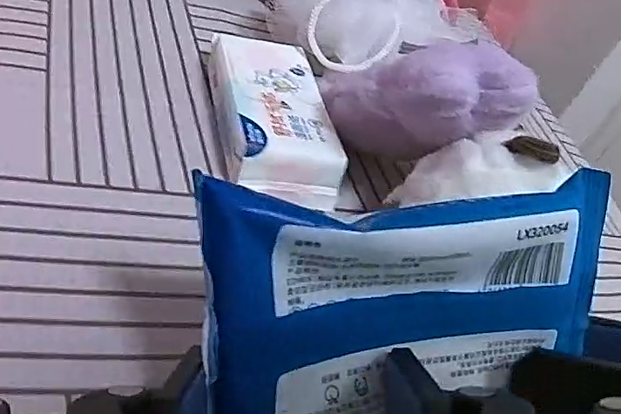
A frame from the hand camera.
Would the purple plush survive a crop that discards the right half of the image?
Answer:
No.
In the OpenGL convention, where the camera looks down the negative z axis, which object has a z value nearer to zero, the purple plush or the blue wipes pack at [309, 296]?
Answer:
The blue wipes pack.
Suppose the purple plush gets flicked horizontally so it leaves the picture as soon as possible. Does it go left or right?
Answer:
Right.
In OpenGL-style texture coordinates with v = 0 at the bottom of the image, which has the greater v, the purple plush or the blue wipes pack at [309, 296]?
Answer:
The purple plush.
